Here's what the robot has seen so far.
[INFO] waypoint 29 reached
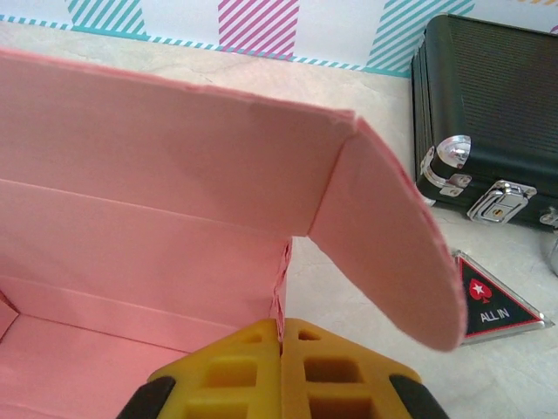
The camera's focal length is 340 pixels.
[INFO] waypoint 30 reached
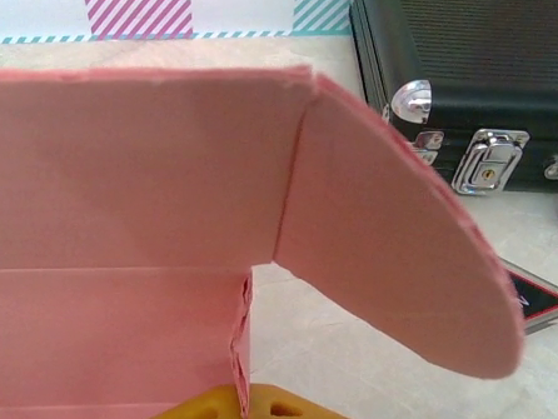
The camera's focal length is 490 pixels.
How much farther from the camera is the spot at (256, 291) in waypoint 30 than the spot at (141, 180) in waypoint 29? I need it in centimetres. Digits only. 15.6
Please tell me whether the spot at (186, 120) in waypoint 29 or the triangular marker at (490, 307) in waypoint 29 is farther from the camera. triangular marker at (490, 307) in waypoint 29
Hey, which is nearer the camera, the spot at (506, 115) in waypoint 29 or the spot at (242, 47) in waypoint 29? spot at (506, 115) in waypoint 29
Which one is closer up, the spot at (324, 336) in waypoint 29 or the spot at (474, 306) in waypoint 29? spot at (324, 336) in waypoint 29
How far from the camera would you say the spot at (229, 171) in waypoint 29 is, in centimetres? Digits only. 7.4
